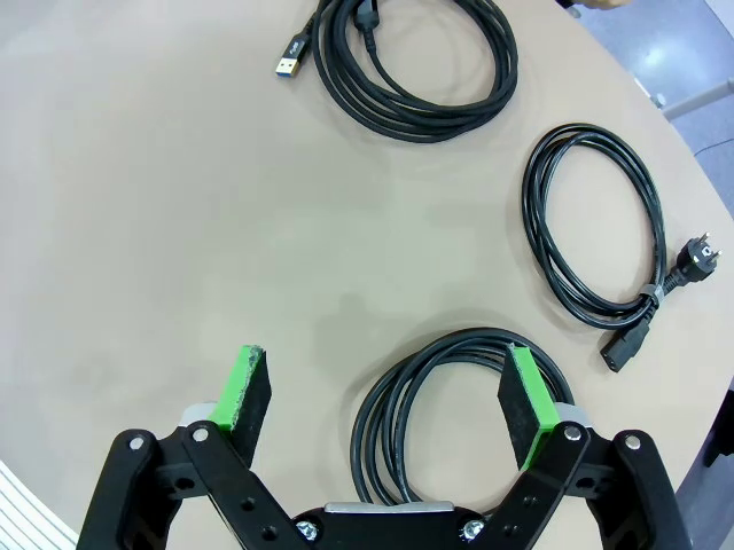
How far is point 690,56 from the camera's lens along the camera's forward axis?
1492mm

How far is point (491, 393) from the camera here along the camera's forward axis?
0.265 metres

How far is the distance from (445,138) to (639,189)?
0.598 ft

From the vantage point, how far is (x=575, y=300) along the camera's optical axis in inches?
10.73

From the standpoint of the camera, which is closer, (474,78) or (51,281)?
(51,281)

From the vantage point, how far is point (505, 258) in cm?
26.9

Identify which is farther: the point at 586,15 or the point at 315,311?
the point at 586,15

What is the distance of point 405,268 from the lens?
10.11 inches

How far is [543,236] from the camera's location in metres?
0.264

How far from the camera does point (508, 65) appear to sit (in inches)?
10.52

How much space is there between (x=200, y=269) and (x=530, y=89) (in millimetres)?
270

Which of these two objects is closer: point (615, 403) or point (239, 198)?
point (239, 198)

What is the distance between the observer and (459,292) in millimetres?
263

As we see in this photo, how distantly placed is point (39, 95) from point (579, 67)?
0.436 m

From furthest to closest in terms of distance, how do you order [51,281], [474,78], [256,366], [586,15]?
[586,15] > [474,78] > [51,281] > [256,366]

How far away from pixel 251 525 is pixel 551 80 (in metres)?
0.345

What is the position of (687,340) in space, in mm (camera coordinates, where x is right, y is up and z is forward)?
(299, -52, 305)

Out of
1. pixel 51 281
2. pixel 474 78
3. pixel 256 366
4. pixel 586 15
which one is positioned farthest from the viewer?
pixel 586 15

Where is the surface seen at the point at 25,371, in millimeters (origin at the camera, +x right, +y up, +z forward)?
(-235, -59, 209)

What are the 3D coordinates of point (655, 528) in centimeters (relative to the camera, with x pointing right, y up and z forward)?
(6.0, -5.1, 6.1)

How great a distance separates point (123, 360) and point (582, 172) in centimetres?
35.1

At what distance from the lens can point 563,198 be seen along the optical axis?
0.918 ft

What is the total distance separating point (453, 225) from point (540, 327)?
0.095 meters
